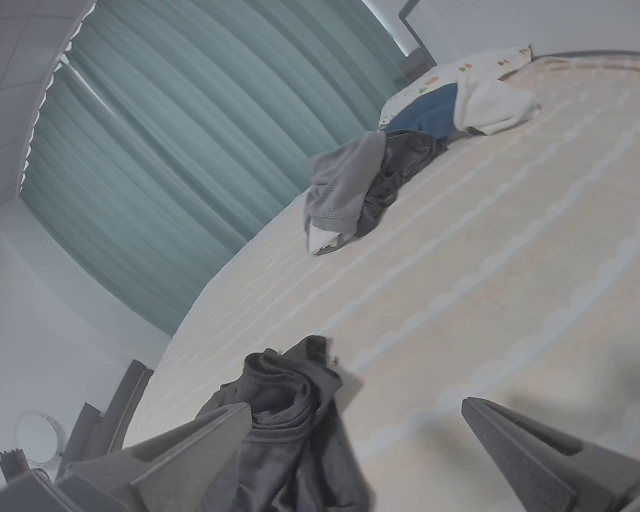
Can you tell me which is farther away, the surface at x=184, y=282 or the surface at x=391, y=166?
A: the surface at x=184, y=282 B: the surface at x=391, y=166
A: the surface at x=184, y=282
Looking at this photo, what's the depth of the surface at x=231, y=411?
A: 0.08 m B: 0.05 m
A: 0.08 m
I need to know which is nearer the camera, the surface at x=225, y=149 or the surface at x=168, y=313.
A: the surface at x=168, y=313 B: the surface at x=225, y=149
B: the surface at x=225, y=149
what is distance between the surface at x=184, y=282 and the surface at x=144, y=282
A: 0.24 m B: 0.47 m
B: 0.47 m
